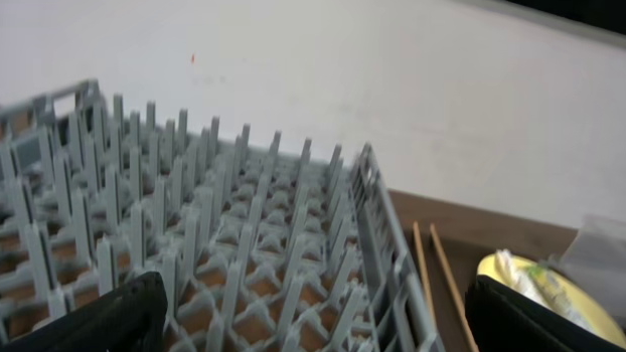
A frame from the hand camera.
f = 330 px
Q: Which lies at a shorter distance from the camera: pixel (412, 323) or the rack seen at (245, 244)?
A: pixel (412, 323)
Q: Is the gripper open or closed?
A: Open
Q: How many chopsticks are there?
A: Two
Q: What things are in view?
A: A grey dish rack, two thin wooden sticks, a yellow dish with something white and green in it, a translucent grey object, a brown table, a pale wall and dark gripper fingers.
